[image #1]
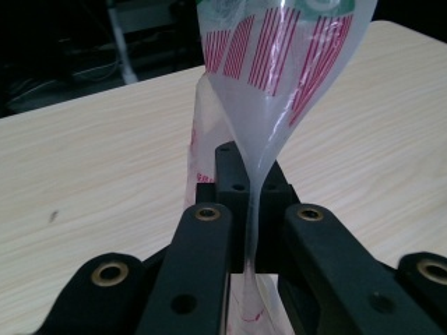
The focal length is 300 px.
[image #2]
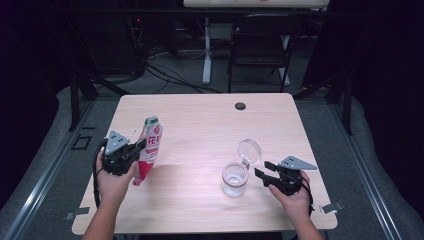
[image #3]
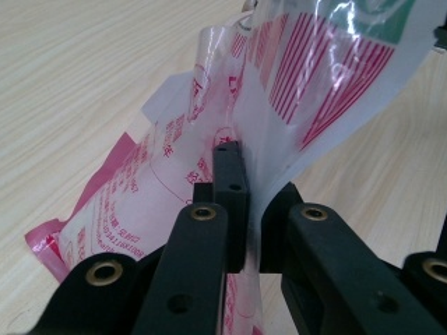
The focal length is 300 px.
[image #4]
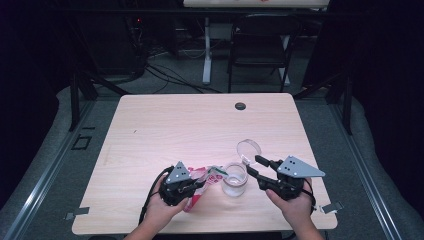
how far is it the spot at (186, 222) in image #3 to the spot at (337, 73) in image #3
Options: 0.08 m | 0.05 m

0.05 m

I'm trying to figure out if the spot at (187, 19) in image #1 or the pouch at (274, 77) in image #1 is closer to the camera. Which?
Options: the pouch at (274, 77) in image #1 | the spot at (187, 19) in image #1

the pouch at (274, 77) in image #1

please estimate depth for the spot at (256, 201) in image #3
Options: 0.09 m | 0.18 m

0.09 m

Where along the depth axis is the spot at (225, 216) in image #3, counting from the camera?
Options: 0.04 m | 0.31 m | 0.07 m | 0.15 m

0.07 m

